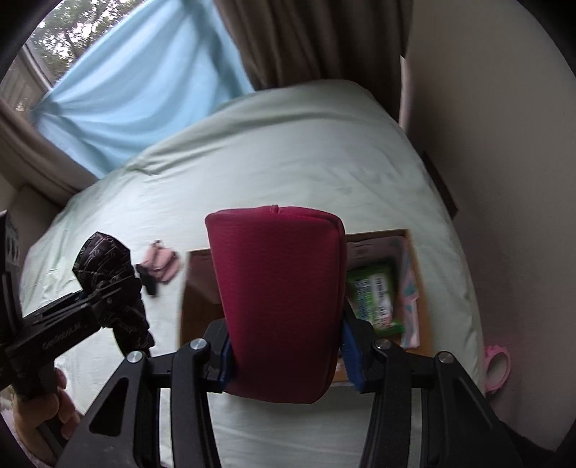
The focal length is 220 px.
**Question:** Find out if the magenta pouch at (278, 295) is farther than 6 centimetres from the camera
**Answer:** Yes.

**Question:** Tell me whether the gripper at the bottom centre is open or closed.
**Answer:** It is open, with its jaws spread apart on either side of a dark red item.

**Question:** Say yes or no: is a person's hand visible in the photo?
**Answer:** Yes, at the lower left.

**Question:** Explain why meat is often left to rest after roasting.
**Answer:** Resting helps the meat hold on to more of its juices when it is cut.

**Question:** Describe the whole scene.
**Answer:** A dark red, quilted-looking item is between black gripper jaws, above an open box on a pale sheet. At the left, a hand holds another black device near a black-and-white patterned item. Blue fabric and dark curtains are in the background, and a pink ring-shaped object is on the right.

